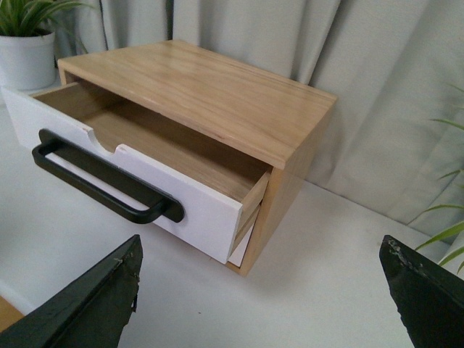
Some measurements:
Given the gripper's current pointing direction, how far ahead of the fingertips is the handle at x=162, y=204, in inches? approximately 5.9 in
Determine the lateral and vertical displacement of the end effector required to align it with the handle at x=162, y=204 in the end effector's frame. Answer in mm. left: 75 mm; down: 91 mm
